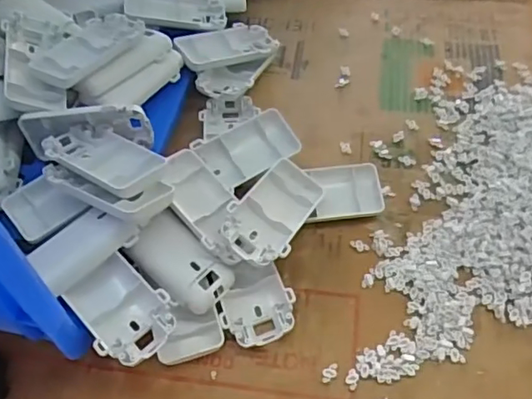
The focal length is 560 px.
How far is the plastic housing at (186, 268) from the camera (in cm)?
40.0
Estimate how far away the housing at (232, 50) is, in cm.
52.8
